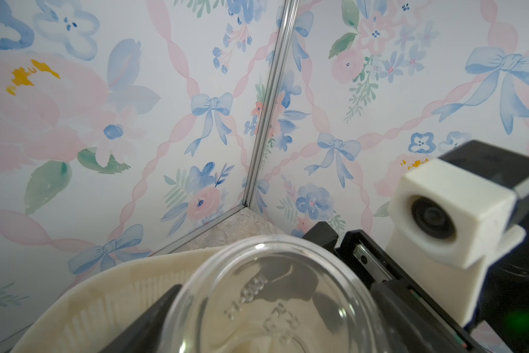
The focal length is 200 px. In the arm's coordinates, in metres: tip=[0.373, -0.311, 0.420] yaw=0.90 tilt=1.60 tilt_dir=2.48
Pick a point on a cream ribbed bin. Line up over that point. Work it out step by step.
Cream ribbed bin: pixel (93, 313)
Spot straight below the gripper: (278, 291)
Gap right in the picture ≈ -0.139 m
Gap up in the picture ≈ 0.048 m (measured in the arm's xy plane; from this camera angle, the point appears below the landing spot)
Picture right, in the arm's axes = (cos(yaw), sin(yaw)) = (cos(0.90), sin(0.90)) = (0.622, 0.783)
Picture up, in the arm's axes = (-sin(yaw), cos(yaw)) = (-0.783, 0.622)
Move = gap right * picture right + gap up * picture up = -0.139 * (0.622, 0.783) + 0.048 * (-0.783, 0.622) = (-0.124, -0.079) m
New position = tip + move = (0.373, -0.311) + (-0.124, -0.079) = (0.249, -0.390) m
Distance to move = sqrt((-0.124)^2 + (-0.079)^2) = 0.147 m
Already lined up (within 0.02 m)? 0.147 >= 0.02, so no
